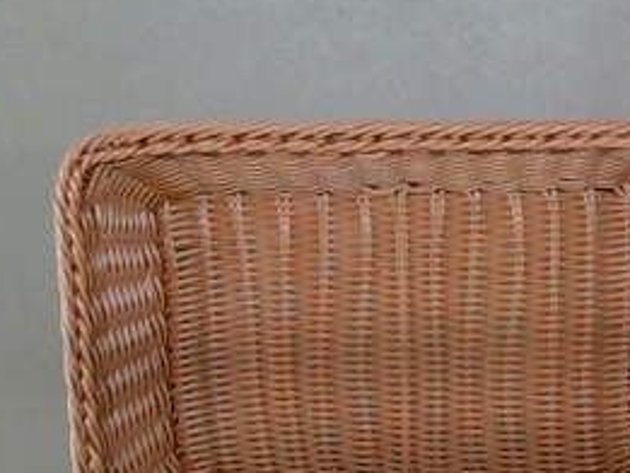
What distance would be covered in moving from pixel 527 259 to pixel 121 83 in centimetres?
24.9

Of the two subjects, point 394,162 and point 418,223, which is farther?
point 418,223

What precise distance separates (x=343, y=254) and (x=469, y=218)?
0.07 meters

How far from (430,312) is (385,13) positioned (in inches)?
6.73

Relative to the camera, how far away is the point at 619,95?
1.685ft

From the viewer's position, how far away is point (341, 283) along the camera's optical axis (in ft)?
1.78

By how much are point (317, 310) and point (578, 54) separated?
0.21m

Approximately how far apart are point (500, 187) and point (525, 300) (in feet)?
0.22

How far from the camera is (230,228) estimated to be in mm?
548

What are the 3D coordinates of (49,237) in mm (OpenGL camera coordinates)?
(-149, -1, -568)

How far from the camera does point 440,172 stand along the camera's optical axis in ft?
1.66

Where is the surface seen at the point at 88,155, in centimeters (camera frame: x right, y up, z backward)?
(-11.0, 4.0, -49.2)

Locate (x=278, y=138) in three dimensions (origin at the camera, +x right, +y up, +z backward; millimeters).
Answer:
(-17, 49, -484)

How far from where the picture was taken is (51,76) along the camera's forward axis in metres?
0.56

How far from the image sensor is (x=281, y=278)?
54.7 cm

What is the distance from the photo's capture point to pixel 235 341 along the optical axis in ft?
1.82

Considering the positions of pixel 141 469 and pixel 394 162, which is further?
pixel 141 469

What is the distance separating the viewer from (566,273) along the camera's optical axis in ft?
1.72

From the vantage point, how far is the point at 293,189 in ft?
1.75

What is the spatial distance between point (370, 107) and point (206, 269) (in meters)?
0.13

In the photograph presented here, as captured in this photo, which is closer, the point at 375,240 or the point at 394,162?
the point at 394,162
